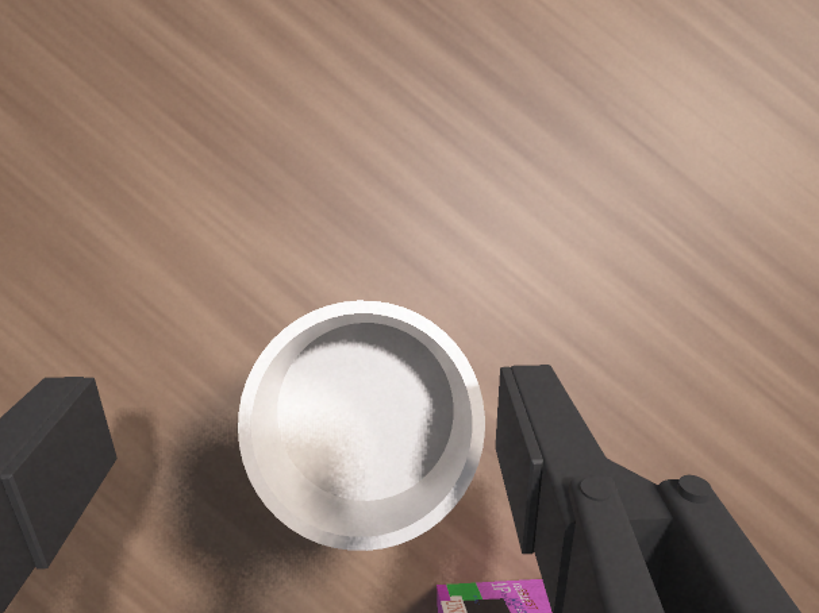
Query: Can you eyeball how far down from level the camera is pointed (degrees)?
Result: 84
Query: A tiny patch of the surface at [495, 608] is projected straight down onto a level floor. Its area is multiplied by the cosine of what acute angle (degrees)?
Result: 90
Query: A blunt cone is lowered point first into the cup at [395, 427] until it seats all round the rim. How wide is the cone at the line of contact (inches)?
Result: 2
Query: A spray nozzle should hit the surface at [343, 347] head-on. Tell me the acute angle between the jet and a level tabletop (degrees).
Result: 90
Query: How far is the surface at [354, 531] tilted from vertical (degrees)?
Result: 1
